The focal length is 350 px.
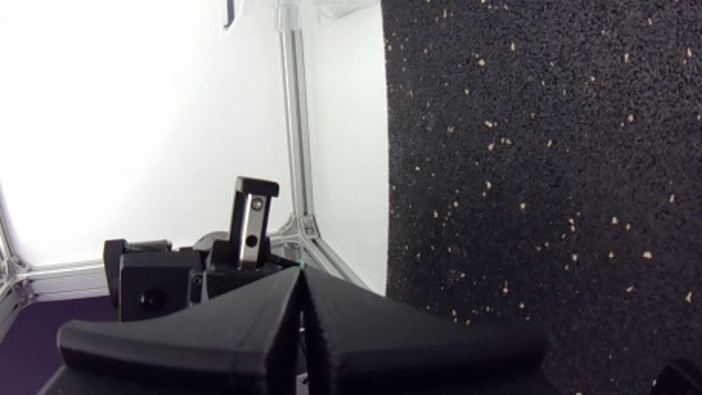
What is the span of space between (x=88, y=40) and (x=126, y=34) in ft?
0.290

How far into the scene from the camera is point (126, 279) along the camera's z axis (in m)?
0.166

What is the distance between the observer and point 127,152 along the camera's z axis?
0.613 meters

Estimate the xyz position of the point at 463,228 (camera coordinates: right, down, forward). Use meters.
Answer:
(0.106, 0.030, 0.315)

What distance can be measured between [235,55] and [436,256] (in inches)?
22.44

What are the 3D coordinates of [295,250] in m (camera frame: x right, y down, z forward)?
(-0.126, 0.121, 0.782)

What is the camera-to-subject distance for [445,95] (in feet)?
1.005

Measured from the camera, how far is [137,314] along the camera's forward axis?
0.171 metres

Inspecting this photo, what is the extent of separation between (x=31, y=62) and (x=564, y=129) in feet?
2.879

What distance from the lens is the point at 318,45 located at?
0.593 meters

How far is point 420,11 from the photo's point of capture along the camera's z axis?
0.304 metres

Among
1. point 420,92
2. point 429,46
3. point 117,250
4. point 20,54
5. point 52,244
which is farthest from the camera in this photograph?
point 52,244

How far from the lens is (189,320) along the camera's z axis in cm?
5.1

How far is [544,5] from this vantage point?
18.3cm

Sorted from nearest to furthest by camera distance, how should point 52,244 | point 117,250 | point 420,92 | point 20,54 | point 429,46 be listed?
point 117,250 → point 429,46 → point 420,92 → point 20,54 → point 52,244

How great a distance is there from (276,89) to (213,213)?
1.013 feet

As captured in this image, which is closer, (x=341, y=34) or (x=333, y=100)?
(x=341, y=34)

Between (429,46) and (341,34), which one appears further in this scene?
(341,34)

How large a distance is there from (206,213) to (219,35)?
390mm

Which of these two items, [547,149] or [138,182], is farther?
[138,182]

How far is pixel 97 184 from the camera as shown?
23.58 inches

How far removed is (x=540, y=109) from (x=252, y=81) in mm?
615

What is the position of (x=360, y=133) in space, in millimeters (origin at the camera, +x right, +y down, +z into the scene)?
(15, -92, 503)
